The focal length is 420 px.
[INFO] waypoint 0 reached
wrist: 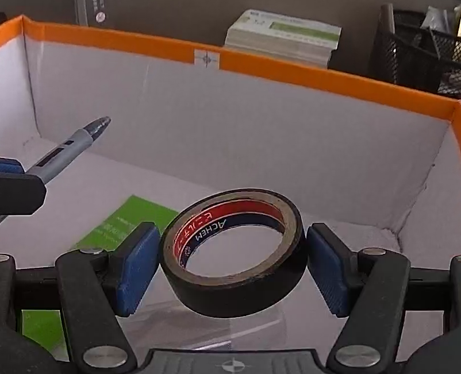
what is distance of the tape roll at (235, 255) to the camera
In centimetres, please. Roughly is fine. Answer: Depth: 24 cm.
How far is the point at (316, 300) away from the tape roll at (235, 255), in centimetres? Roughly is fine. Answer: approx 5 cm
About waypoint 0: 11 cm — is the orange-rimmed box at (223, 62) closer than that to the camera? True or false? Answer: False
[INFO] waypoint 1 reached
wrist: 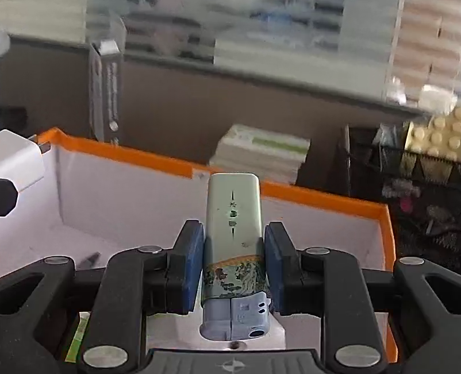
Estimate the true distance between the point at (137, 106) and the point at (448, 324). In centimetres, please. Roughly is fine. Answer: Approximately 50 cm.
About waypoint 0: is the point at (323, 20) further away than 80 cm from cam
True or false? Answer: False
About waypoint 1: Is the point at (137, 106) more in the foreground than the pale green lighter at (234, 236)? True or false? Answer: False
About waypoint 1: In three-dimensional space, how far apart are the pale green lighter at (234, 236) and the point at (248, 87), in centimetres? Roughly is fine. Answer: About 36 cm.
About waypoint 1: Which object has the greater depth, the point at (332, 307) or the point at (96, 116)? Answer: That's the point at (96, 116).
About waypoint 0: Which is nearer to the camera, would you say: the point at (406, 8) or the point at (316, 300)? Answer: The closer one is the point at (316, 300).
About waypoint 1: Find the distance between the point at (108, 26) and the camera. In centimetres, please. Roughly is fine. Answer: That's 46 cm.
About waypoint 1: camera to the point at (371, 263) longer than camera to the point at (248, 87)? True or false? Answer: False
